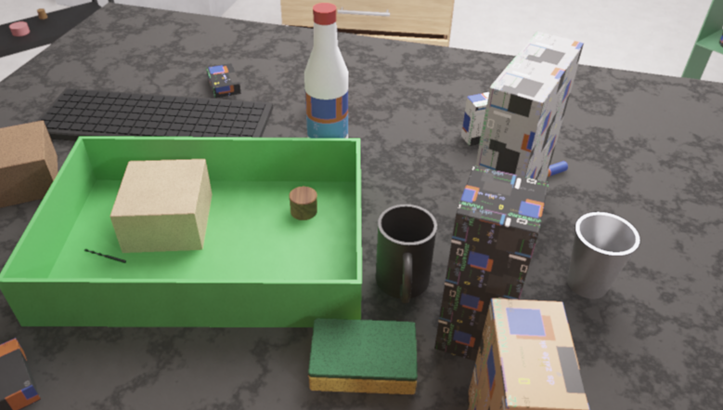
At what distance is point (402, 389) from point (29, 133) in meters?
0.624

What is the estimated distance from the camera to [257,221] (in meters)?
0.813

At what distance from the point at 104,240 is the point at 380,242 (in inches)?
14.27

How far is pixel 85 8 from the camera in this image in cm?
175.0

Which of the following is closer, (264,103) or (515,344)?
(515,344)

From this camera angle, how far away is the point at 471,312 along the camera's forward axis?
0.612 m

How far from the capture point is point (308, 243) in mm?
785

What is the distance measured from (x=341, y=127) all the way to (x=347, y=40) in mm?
402

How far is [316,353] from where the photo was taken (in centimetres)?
62.7

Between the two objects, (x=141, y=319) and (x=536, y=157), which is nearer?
(x=141, y=319)

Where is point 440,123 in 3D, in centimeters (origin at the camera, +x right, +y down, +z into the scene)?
(12.9, -13.3, 100.1)

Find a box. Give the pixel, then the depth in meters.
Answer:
(223, 80), 1.051 meters

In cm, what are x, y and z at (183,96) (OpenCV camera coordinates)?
(-30.6, -18.6, 105.0)

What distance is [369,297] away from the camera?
72.2 centimetres

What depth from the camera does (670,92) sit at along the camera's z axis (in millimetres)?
1085

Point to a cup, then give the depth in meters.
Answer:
(595, 263), 0.682 meters

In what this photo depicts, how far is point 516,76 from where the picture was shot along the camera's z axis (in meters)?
0.673

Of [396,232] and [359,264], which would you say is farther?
[396,232]

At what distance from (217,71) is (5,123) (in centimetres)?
34.9

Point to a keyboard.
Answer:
(151, 115)
